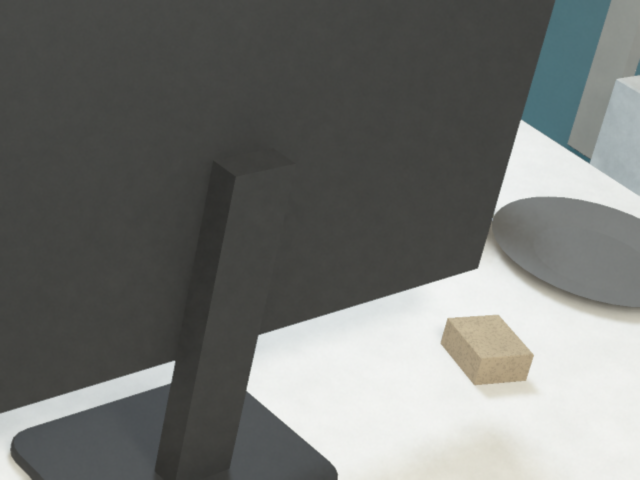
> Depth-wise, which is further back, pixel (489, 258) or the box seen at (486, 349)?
pixel (489, 258)
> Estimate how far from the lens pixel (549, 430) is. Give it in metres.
1.42
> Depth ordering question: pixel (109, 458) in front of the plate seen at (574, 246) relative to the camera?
yes
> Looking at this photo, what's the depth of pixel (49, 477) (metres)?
1.21
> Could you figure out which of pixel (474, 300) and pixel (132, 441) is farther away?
pixel (474, 300)
